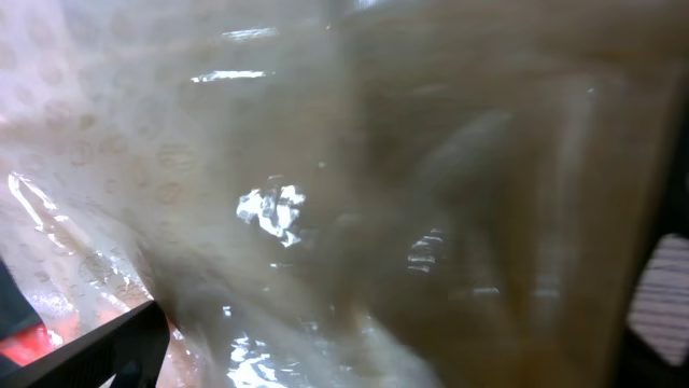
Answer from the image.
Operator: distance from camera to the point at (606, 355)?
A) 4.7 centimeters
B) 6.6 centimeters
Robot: B
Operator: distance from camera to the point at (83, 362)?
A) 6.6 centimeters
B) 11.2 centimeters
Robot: A
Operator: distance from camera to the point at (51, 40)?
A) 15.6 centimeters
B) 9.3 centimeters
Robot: B
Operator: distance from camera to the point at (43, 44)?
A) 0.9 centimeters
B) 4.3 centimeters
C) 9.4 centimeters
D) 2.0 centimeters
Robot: C
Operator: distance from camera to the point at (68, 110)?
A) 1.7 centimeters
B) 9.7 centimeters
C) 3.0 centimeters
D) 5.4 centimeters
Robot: B
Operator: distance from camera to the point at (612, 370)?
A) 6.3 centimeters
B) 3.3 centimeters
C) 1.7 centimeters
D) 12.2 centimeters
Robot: A
